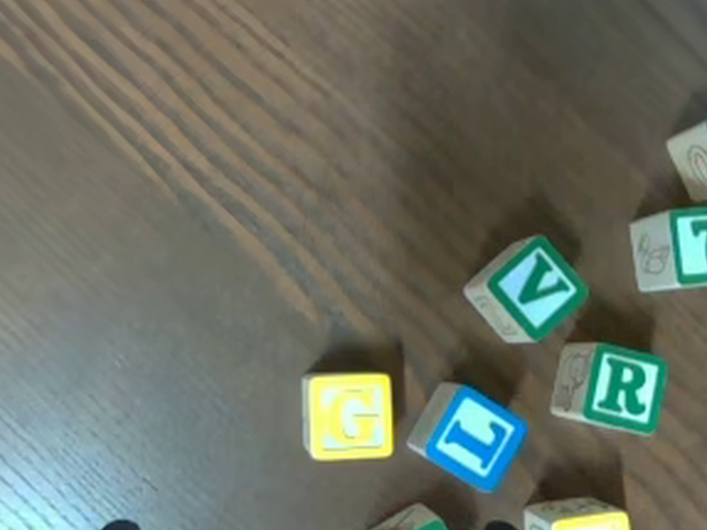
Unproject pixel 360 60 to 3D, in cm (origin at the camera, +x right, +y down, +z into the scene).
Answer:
(0.2, -8.5, 33.7)

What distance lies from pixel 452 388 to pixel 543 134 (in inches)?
4.61

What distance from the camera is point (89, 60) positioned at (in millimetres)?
319

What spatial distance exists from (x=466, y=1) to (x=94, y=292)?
7.77 inches

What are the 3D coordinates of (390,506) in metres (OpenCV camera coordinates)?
(0.014, 0.097, 0.319)

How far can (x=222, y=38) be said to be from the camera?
0.329 m

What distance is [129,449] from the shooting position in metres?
0.305

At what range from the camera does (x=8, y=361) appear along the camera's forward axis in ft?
0.989

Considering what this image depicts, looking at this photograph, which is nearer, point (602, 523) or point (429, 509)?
point (602, 523)

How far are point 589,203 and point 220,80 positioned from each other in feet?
0.535

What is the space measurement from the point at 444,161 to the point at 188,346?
130 mm

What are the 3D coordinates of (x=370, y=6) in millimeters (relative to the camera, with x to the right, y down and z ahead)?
(7, -109, 340)

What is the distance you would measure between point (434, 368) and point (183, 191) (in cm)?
12.4

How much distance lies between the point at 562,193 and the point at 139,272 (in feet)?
0.586

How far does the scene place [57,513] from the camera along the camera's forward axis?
0.979ft

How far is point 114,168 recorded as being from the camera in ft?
1.036

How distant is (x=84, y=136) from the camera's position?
0.315 m

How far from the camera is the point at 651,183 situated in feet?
1.153

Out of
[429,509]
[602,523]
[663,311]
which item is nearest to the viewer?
[602,523]

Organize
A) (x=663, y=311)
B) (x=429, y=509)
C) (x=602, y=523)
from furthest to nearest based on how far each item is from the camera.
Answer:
(x=663, y=311), (x=429, y=509), (x=602, y=523)

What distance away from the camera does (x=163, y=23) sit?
32.5 centimetres

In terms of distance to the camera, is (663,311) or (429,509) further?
(663,311)

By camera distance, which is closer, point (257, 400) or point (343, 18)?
point (257, 400)
